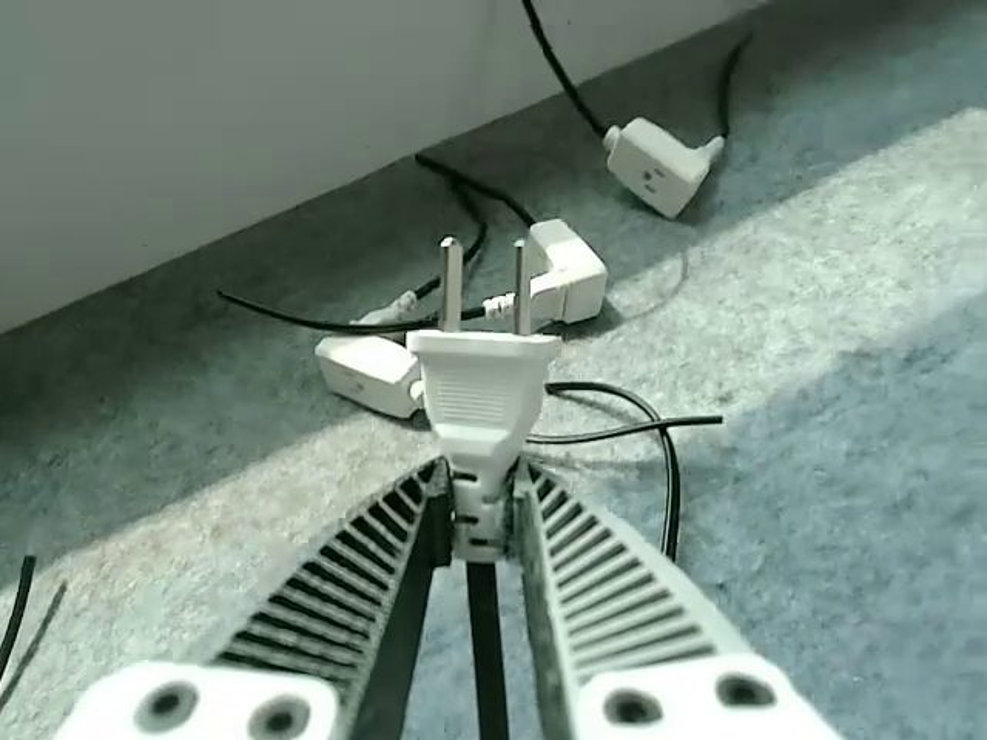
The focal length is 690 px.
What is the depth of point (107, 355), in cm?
38.1
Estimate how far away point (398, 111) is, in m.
0.441
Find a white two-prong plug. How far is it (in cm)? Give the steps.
Pixel: (481, 376)
Opposite edges: (423, 380), (539, 412)
Span in pixels = √((539 − 423)² + (412 − 380)²) = 120 px
Real span ≈ 2.2 cm
Depth = focal length × real span ÷ span in pixels = 690 × 2.2 ÷ 120 = 12.7 cm
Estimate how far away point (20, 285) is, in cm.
39.3
